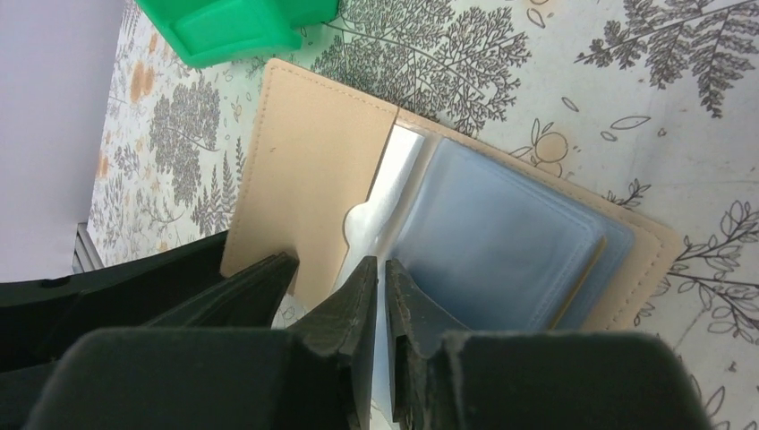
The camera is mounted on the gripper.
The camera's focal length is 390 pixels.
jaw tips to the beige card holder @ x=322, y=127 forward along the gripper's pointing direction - 2 inches.
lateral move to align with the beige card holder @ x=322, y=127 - Left by 1 inch.
